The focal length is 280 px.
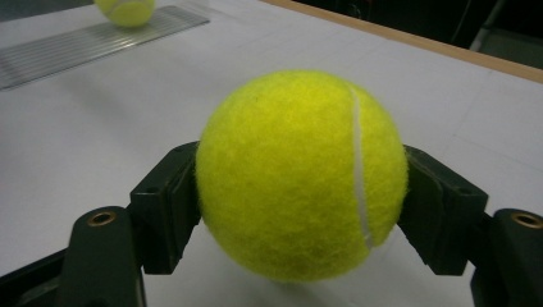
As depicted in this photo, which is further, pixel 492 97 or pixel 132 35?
pixel 132 35

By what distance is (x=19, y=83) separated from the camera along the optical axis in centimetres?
24.7

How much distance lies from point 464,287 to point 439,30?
155.0 centimetres

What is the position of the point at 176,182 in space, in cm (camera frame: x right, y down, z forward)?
(-2.2, 0.7, 6.5)

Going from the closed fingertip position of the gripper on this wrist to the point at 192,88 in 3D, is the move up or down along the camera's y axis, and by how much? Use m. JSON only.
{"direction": "up", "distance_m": 0.068}

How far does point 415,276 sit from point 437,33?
1563 mm

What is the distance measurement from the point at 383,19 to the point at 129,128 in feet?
5.57

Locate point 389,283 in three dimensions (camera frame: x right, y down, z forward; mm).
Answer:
(58, 63, 135)

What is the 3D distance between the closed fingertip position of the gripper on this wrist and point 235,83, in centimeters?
17.4

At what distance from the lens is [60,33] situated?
0.33m

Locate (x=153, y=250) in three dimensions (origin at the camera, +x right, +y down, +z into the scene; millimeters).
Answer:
(-26, 21, 61)

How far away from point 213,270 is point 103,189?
8.8cm

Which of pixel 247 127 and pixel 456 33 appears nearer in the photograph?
pixel 247 127

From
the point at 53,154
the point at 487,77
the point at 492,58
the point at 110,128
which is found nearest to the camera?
the point at 53,154

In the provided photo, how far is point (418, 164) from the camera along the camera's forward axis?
7.2cm

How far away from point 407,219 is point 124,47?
0.34 metres

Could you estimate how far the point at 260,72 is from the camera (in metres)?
0.28

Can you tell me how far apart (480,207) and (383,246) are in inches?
3.88

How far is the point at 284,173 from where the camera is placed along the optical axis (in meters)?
0.05

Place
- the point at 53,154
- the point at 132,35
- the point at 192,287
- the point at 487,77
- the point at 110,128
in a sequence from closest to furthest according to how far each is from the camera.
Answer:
the point at 192,287 → the point at 53,154 → the point at 110,128 → the point at 487,77 → the point at 132,35

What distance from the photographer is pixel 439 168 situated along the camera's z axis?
0.07 metres

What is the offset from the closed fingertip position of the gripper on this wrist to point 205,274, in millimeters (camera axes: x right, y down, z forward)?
(-41, 50, 23)

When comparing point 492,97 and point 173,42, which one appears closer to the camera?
point 492,97

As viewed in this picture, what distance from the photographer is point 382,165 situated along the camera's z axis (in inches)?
2.14

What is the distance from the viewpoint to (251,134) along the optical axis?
5.4 centimetres

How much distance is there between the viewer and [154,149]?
19.6 centimetres

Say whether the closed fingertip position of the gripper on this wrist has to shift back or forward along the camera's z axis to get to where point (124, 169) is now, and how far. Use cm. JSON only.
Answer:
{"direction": "forward", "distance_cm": 6.9}
